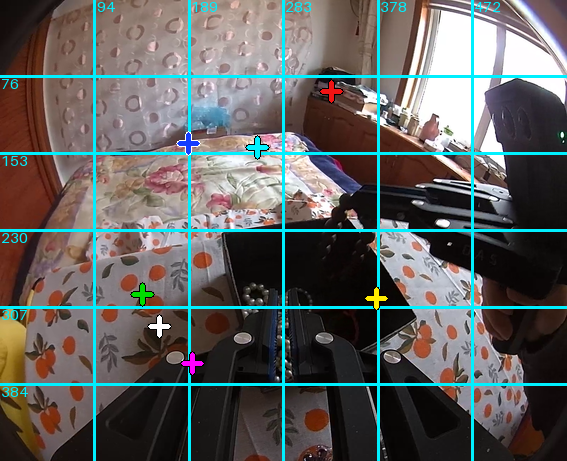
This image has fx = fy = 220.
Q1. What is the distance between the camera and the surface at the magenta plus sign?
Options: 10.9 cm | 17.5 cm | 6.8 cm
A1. 6.8 cm

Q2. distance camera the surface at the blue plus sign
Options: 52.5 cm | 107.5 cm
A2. 107.5 cm

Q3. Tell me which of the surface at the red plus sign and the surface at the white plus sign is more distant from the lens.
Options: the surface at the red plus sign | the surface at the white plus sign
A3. the surface at the red plus sign

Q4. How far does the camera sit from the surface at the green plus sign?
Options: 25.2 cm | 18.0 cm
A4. 18.0 cm

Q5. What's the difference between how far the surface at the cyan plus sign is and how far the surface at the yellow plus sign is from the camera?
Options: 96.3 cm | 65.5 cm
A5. 96.3 cm

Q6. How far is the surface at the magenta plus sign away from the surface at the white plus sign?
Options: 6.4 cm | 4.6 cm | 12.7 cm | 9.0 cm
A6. 12.7 cm

